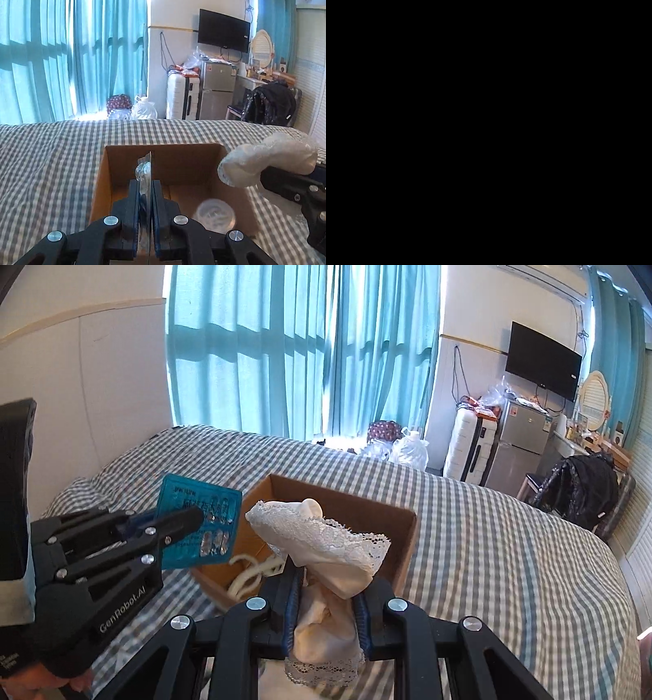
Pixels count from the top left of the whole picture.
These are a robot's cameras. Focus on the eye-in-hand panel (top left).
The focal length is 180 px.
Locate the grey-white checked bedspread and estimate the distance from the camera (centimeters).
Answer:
(18, 179), 32.2 centimeters

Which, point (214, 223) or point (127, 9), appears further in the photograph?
point (127, 9)

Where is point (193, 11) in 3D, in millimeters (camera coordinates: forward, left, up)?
(1794, -397, 1438)

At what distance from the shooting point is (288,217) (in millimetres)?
287

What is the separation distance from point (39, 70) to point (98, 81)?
1.047m

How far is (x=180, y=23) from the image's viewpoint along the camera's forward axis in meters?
1.860

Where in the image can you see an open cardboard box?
(104, 174)

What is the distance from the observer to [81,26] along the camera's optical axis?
171.6cm

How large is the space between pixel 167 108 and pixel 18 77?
1.608 metres

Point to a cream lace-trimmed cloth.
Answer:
[265, 155]

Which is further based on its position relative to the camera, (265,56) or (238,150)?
(265,56)

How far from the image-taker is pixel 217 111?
2004 millimetres

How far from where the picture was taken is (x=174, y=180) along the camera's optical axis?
369 millimetres

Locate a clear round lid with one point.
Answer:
(215,214)

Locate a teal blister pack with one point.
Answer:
[143, 174]

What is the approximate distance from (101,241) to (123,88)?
2.339 m

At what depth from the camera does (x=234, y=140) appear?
512 mm

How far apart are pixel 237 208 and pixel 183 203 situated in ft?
0.395

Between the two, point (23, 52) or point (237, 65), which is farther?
point (237, 65)

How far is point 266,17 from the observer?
6.027ft

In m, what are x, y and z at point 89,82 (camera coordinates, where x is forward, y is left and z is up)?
(2.060, 0.901, 0.632)

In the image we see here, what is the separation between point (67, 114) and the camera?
1812 millimetres
